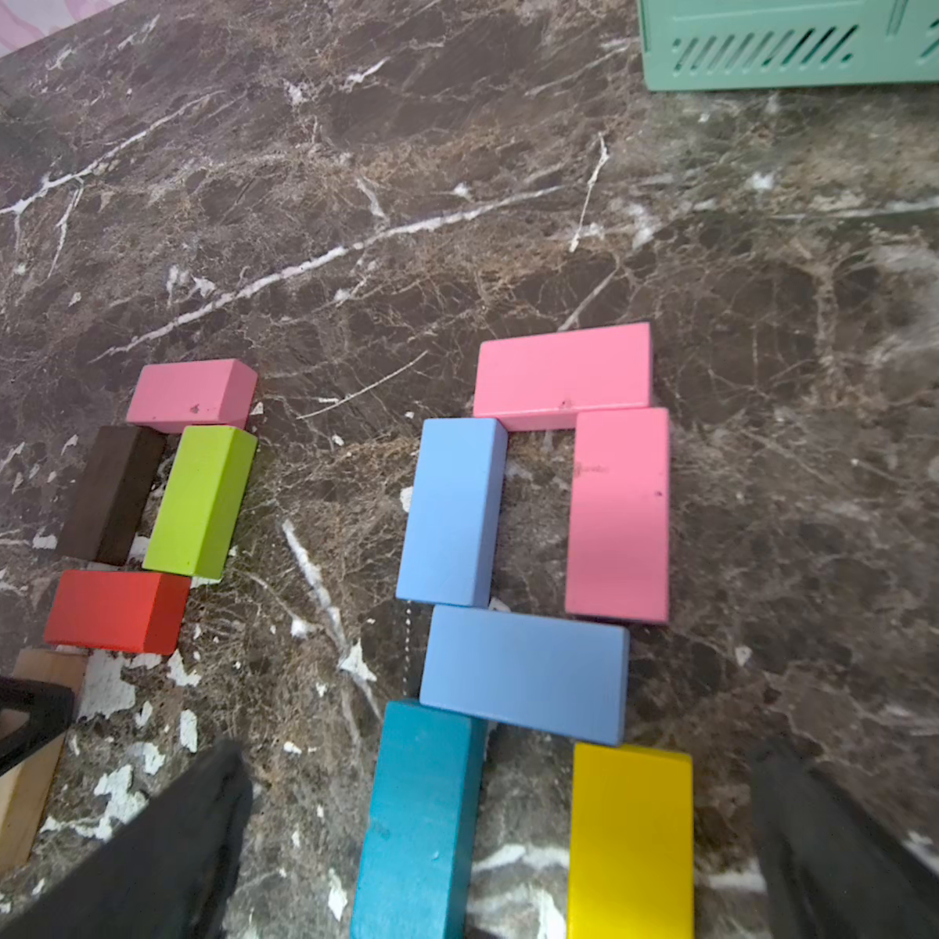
Q: how far is the hand from the pink block at the finger tips
A: 0.22 m
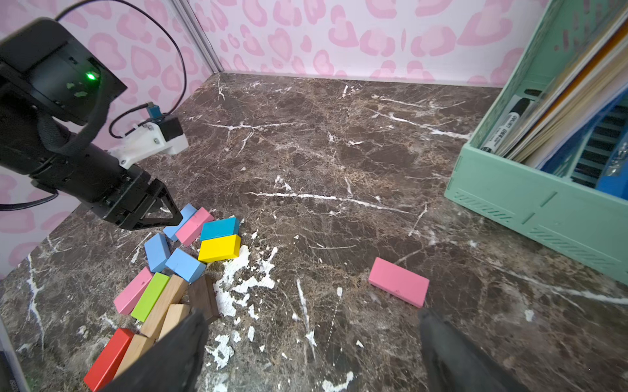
Q: how far is the hand from the lone pink brick at the finger tips
A: 0.19 m
